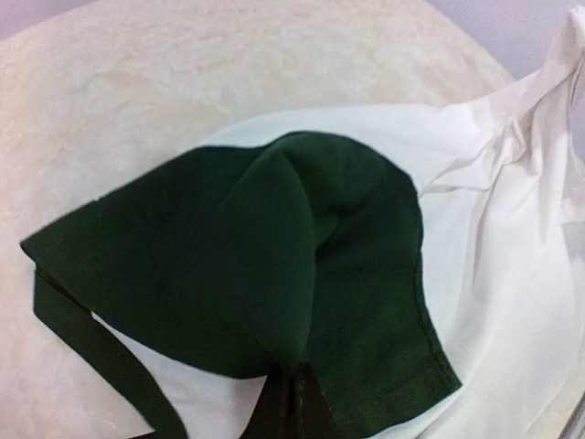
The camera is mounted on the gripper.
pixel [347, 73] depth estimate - 28.9 cm
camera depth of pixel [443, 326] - 18.7 cm
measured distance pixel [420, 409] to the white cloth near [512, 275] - 14.3 cm
